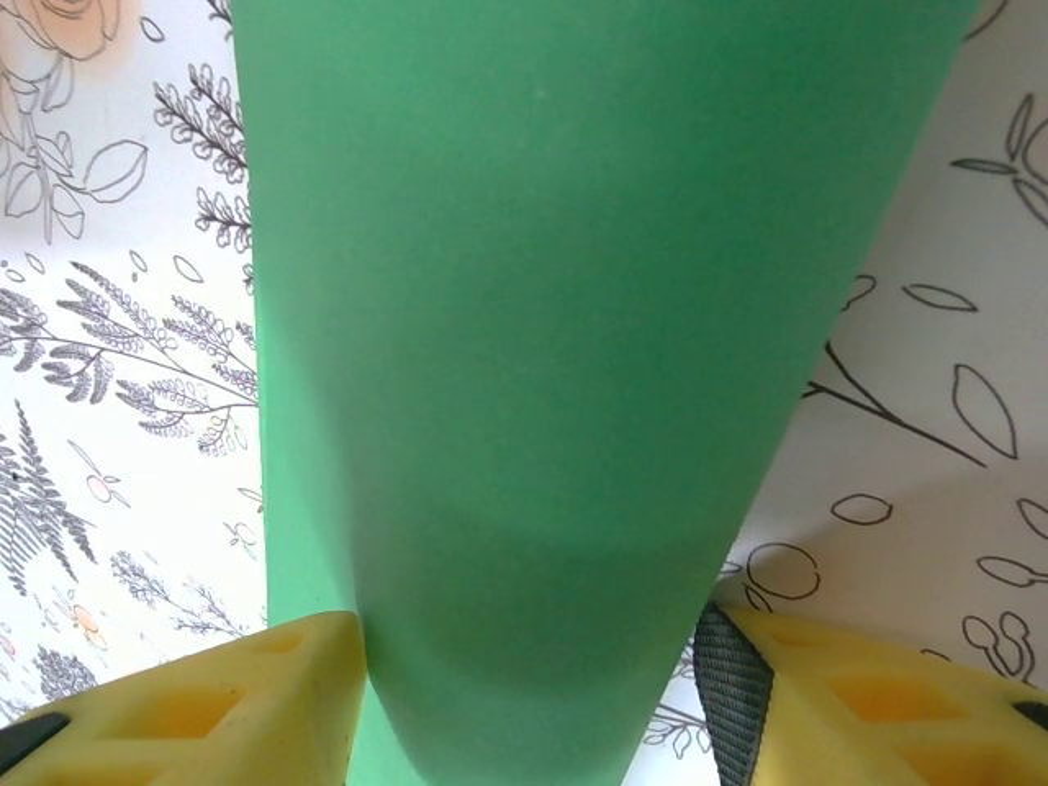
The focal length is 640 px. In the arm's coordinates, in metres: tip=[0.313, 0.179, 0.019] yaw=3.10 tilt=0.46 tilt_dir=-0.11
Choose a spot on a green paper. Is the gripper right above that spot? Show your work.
Green paper: pixel (565, 230)
Spot straight below the gripper: (536, 636)
Gap right in the picture ≈ 0.007 m
Gap up in the picture ≈ 0.059 m
Picture right, in the arm's axes = (cos(yaw), sin(yaw)) = (cos(3.10), sin(3.10)) = (-0.999, 0.042)
Picture up, in the arm's axes = (-sin(yaw), cos(yaw)) = (-0.042, -0.999)
Move = gap right * picture right + gap up * picture up = 0.007 * (-0.999, 0.042) + 0.059 * (-0.042, -0.999) = (-0.009, -0.059) m
New position = tip + move = (0.313, 0.179) + (-0.009, -0.059) = (0.304, 0.120) m
Distance to move = sqrt((-0.009)^2 + (-0.059)^2) = 0.060 m
Lined up (within 0.02 m)? 0.060 >= 0.02, so no
